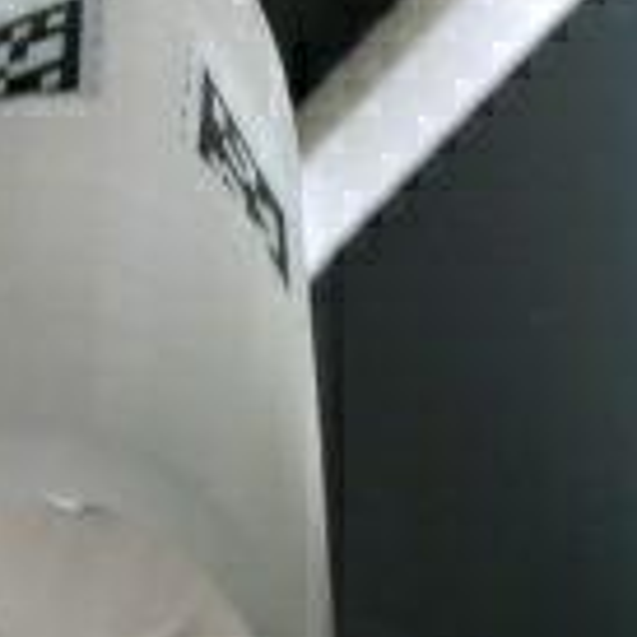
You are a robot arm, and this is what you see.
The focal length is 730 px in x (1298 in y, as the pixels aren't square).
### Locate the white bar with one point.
(x=495, y=30)

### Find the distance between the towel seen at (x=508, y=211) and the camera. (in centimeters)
No towel in this image

